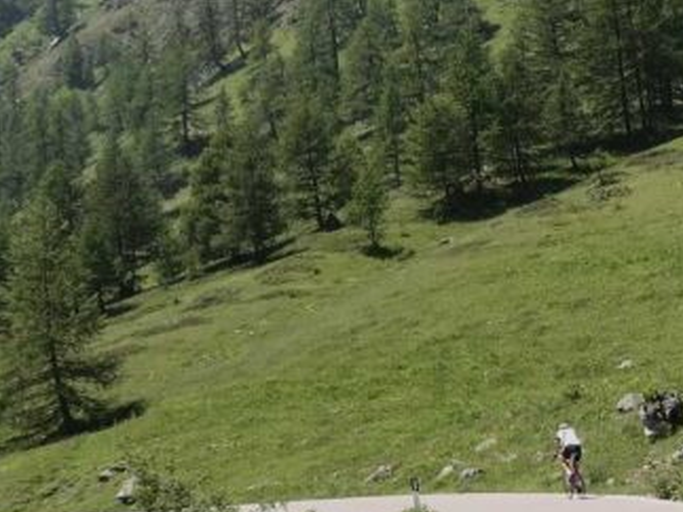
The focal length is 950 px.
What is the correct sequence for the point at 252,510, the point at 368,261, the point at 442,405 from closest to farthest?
the point at 252,510, the point at 442,405, the point at 368,261

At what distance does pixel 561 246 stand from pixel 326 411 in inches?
753

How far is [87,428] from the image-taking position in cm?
6168

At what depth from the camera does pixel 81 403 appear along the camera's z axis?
210 feet

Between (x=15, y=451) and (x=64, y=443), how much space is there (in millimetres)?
7031

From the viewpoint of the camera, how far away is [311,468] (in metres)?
39.6

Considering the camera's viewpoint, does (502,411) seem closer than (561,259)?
Yes

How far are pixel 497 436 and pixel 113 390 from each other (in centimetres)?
3749

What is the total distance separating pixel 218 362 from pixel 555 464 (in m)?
36.6

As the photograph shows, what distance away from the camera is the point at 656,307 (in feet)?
138

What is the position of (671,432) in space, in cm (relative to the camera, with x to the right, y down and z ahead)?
(1002, 550, 2798)

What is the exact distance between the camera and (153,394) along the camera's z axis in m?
62.4

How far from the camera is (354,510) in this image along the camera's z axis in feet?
99.9

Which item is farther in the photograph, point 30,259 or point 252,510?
point 30,259

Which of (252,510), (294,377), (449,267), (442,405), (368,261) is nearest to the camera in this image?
(252,510)

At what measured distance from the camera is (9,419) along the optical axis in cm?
7059

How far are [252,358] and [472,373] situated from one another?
21200mm

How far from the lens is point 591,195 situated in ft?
226

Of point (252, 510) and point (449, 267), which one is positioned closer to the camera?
point (252, 510)

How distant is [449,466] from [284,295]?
42898 millimetres

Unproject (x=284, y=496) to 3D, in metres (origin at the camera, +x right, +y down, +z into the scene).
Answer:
(-1.72, 8.80, 37.37)

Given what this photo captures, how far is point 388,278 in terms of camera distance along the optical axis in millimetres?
68987

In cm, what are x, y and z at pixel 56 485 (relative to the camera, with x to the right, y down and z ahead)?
(-1249, 1068, 5073)
